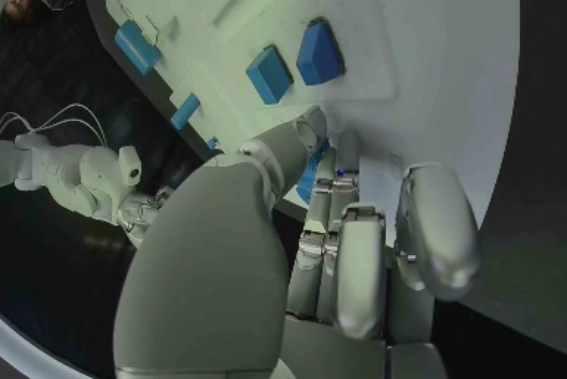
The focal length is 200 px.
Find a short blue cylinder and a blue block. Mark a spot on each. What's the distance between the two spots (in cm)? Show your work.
Short blue cylinder: at (180, 117), depth ≈ 21.2 cm
Blue block: at (268, 72), depth ≈ 10.4 cm
Offset across the image ≈ 11.2 cm
Depth offset = 21.2 − 10.4 = 10.8 cm
Distance = √(offset across the image² + depth offset²) = √(11.2² + 10.8²) = 15.6 cm
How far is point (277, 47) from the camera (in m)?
0.102
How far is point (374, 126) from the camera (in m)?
0.110
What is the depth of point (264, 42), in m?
0.105
